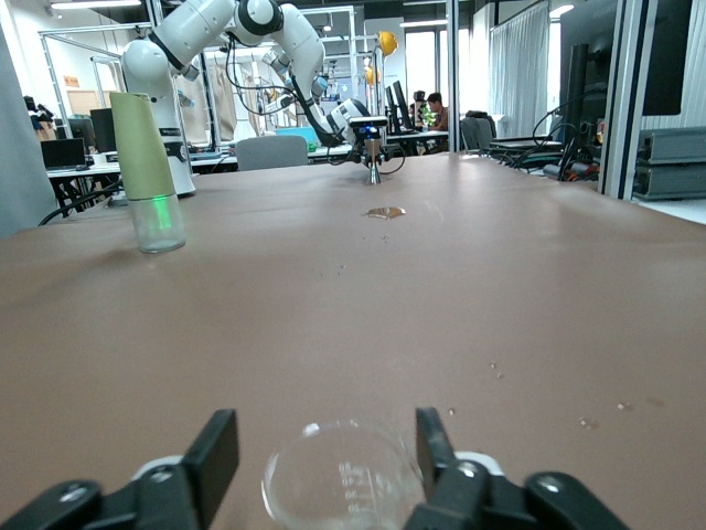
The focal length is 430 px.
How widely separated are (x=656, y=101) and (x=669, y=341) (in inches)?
37.36

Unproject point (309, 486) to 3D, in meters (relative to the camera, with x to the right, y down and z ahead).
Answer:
(-0.023, 0.111, 0.214)

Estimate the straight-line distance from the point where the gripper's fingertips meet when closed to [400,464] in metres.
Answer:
0.08

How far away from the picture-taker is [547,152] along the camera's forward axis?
135.6 centimetres

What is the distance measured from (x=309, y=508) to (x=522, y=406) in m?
0.14

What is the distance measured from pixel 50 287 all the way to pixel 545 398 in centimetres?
58.3

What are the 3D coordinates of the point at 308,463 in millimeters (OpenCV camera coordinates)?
(-26, 106, 230)

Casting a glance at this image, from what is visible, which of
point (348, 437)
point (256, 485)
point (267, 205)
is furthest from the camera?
point (267, 205)

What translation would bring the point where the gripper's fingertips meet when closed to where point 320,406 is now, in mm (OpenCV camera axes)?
(-12, 30, 111)

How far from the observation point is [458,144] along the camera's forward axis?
1.82 metres

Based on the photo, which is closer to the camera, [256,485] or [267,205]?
[256,485]

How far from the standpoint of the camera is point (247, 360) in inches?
13.22

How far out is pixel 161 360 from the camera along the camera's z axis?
0.35 meters

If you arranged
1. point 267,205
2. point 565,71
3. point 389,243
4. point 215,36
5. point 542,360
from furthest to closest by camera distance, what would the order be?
point 565,71 > point 215,36 > point 267,205 > point 389,243 > point 542,360

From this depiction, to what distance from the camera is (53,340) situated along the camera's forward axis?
39.5 centimetres

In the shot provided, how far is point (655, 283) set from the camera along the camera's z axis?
41.3cm

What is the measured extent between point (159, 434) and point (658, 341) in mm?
352

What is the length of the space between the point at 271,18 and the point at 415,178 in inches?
22.93

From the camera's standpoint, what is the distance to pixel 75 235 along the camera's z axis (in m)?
0.83

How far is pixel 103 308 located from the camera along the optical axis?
46.3cm

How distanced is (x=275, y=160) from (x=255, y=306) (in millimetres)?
2362

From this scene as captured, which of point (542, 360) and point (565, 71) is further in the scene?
point (565, 71)

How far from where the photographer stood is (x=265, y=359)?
336 mm

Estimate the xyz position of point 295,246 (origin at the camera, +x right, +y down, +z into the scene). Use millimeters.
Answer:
(-90, -30, 637)

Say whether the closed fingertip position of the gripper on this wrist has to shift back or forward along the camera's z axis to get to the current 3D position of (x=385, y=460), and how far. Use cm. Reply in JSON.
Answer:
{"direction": "forward", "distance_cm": 6.2}

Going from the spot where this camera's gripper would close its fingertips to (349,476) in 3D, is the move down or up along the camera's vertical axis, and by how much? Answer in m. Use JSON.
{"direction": "down", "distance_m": 0.048}

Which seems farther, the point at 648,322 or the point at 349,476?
the point at 648,322
